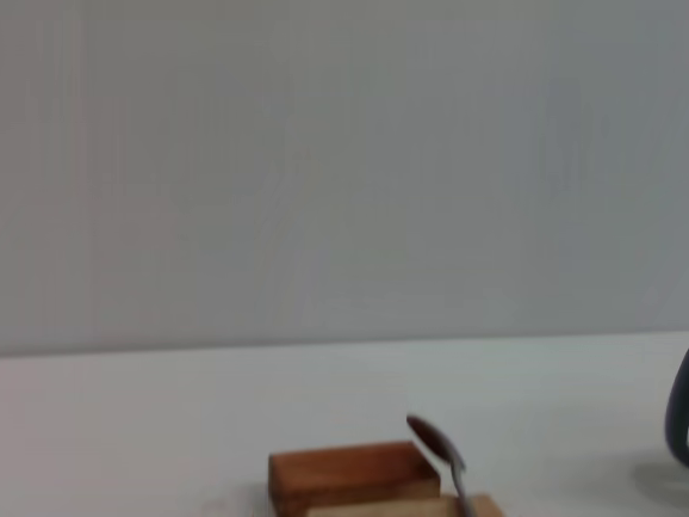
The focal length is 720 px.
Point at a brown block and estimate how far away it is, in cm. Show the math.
Location: (379, 472)
Endpoints: (268, 487), (433, 470)
Apparent span = sqrt((433 - 268)^2 + (487 - 470)^2) = 166 px
Physical span: about 6.2 cm
Depth = focal length * physical span / apparent span = 720 * 6.2 / 166 = 26.9 cm
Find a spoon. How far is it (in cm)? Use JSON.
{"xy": [438, 442], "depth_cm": 32.5}
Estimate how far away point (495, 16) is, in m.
0.442
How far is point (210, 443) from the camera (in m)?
0.336
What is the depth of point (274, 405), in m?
0.378
